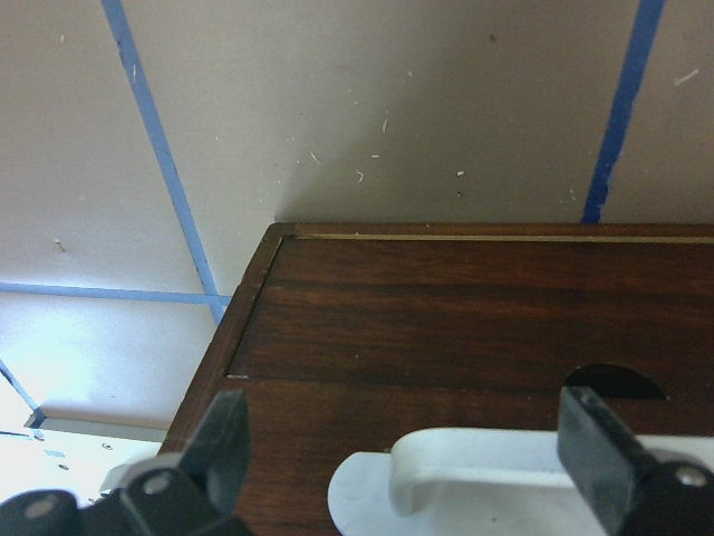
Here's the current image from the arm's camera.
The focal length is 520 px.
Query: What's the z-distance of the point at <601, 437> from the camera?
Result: 4.5 inches.
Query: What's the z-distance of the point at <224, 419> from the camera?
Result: 4.9 inches.
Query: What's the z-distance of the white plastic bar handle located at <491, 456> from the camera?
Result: 6.5 inches.
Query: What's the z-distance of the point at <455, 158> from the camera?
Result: 10.6 inches.
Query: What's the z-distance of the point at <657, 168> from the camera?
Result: 10.1 inches.
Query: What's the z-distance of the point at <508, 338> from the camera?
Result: 8.9 inches.
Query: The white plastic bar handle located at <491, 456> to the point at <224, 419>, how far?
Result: 3.4 inches.
